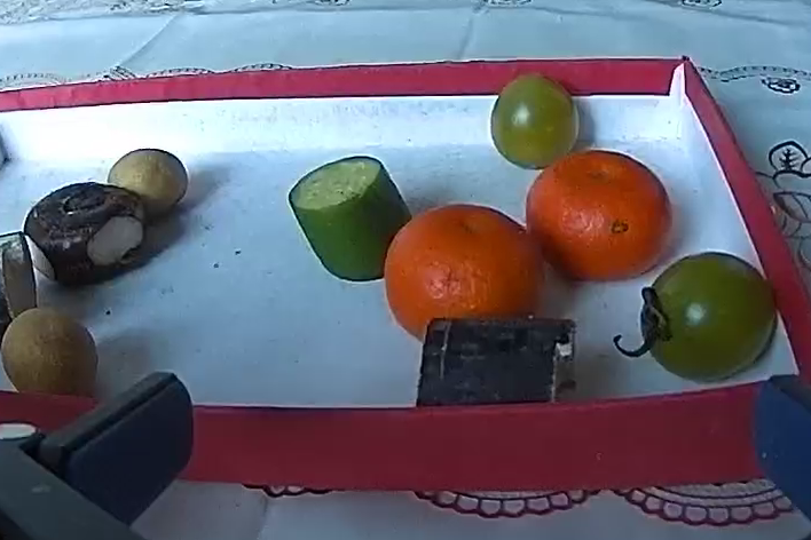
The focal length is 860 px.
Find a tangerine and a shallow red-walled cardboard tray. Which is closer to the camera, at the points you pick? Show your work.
Tangerine: pixel (456, 261), depth ≈ 22.1 cm
Shallow red-walled cardboard tray: pixel (699, 431), depth ≈ 17.4 cm
Compare the depths: 17.4 < 22.1
Closer: shallow red-walled cardboard tray
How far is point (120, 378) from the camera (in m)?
0.231
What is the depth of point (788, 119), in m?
0.360
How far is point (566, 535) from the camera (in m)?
0.177
